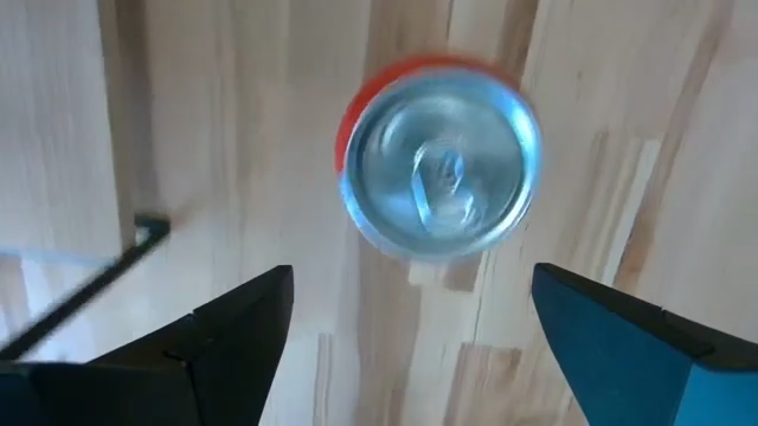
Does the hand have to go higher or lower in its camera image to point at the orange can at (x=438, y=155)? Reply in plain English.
Shift up, then it points at the orange can at (x=438, y=155).
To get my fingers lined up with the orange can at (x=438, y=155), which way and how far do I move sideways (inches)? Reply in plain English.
About 0.2 inches right, I think.
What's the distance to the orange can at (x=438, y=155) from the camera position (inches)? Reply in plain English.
4.2 inches, roughly.
